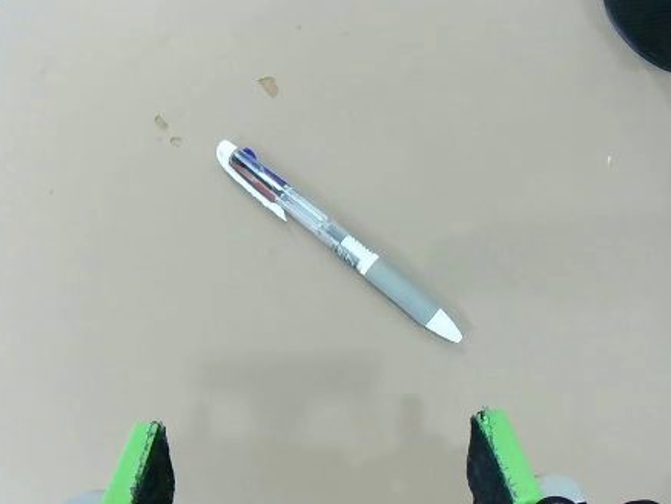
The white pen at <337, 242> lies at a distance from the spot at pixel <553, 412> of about 4.9 inches.
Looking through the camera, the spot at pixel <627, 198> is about 9.6 inches away.
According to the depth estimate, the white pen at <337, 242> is 9.6 inches from the camera.
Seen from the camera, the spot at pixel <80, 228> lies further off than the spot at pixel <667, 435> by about 1.6 inches.
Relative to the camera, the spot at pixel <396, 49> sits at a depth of 10.4 inches.
